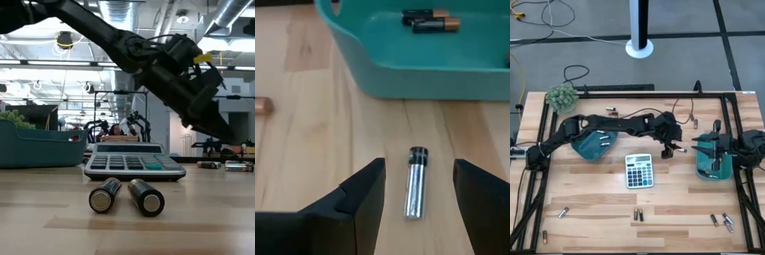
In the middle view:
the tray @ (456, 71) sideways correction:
Right: 27 mm
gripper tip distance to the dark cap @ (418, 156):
58 mm
